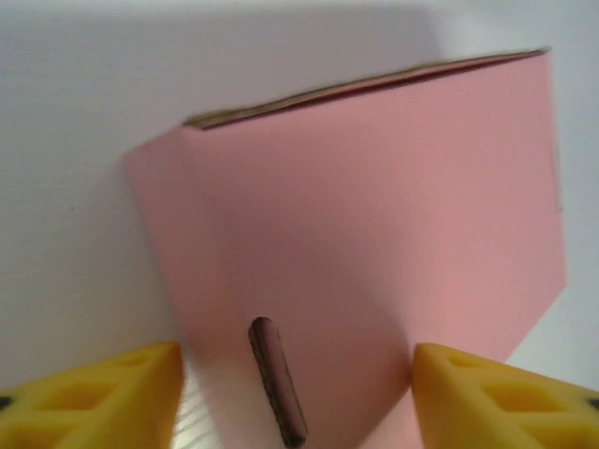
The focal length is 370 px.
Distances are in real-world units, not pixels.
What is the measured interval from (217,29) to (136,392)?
0.323ft

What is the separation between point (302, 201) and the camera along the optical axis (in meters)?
0.078

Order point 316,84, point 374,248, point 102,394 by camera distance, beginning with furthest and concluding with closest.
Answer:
1. point 316,84
2. point 374,248
3. point 102,394

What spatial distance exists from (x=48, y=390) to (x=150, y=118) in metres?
0.066

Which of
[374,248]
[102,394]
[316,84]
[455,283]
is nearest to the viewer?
[102,394]

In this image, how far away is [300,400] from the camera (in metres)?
0.077

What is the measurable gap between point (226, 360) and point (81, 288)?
39 millimetres

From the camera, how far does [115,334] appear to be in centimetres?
9.3

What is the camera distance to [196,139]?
65 millimetres

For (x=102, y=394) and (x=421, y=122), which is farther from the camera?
(x=421, y=122)

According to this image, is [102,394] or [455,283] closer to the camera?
[102,394]

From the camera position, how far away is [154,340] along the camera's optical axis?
0.098m

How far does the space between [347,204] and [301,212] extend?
0.014 metres

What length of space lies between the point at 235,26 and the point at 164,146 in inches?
2.35

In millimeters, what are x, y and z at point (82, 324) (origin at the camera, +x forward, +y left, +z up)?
(88, 51, -24)

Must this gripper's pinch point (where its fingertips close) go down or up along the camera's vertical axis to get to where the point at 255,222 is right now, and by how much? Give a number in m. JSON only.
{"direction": "up", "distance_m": 0.035}

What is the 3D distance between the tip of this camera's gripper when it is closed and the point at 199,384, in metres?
0.033

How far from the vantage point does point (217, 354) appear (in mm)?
88

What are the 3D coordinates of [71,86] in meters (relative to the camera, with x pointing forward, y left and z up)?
(0.085, 0.053, 0.032)

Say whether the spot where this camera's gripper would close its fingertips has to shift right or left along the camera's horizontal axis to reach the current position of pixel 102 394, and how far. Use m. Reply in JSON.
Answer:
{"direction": "left", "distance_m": 0.039}

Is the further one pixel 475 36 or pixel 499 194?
pixel 475 36

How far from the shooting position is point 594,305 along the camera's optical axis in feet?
1.123

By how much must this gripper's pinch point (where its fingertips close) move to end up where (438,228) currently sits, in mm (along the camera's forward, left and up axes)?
(15, -40, 33)

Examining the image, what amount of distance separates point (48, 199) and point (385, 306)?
8.4 cm

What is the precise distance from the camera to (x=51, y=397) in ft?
0.217

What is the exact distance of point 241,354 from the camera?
0.078 meters

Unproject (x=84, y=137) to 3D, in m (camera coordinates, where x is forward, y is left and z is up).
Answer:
(0.087, 0.051, 0.021)
